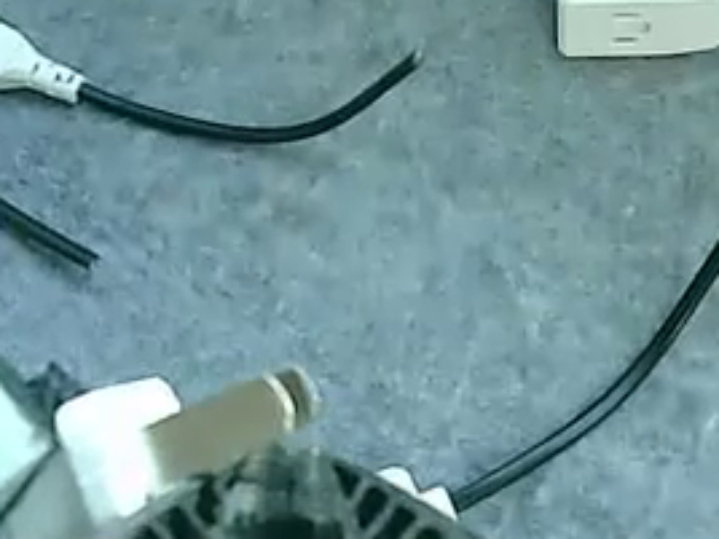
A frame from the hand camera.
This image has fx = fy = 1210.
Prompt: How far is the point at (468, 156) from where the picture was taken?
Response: 0.36 meters.

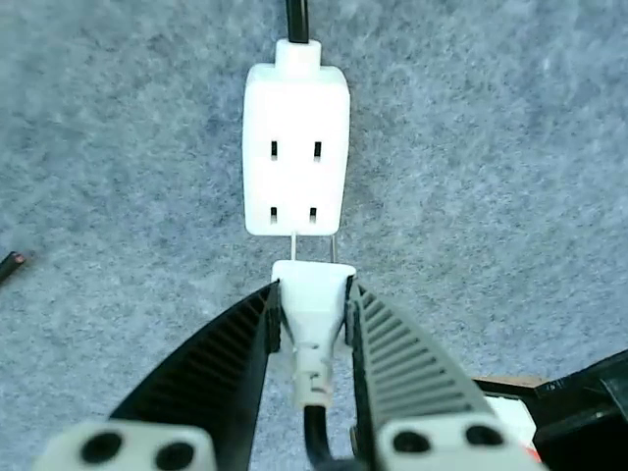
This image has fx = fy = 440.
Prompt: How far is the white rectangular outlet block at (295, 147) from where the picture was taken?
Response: 0.12 meters.

